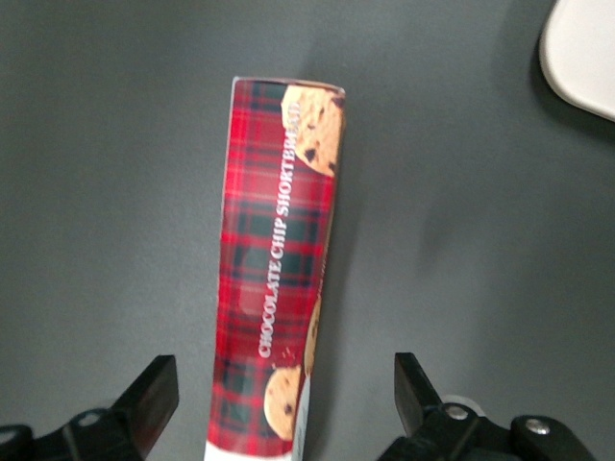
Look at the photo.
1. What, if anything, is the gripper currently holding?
Nothing
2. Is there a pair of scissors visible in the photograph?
No, there is no pair of scissors visible.
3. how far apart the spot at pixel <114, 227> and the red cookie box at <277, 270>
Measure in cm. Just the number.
13.8
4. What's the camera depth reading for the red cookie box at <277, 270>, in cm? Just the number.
13.9
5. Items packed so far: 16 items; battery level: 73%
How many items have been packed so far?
16 items
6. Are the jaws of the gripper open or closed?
The jaws of the gripper are open.
